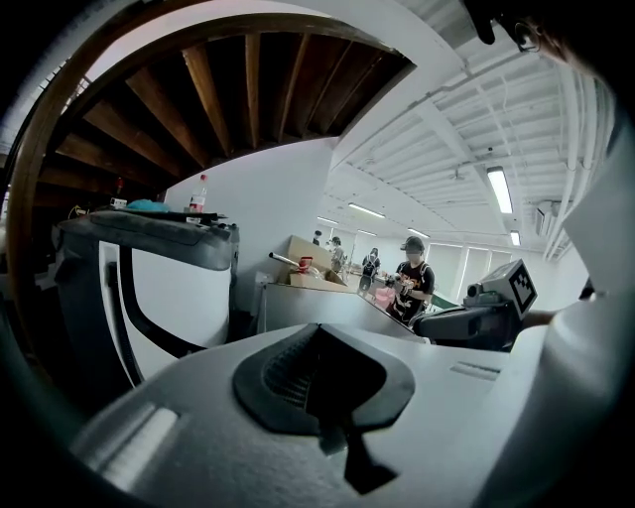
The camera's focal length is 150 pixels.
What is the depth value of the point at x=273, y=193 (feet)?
5.3
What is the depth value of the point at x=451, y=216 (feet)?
10.7
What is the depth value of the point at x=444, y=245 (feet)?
16.3
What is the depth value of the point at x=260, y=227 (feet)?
5.3
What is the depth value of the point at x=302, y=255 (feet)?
5.6
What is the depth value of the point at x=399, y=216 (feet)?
15.3
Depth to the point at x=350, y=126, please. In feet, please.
4.6
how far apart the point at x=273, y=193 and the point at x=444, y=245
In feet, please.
21.6
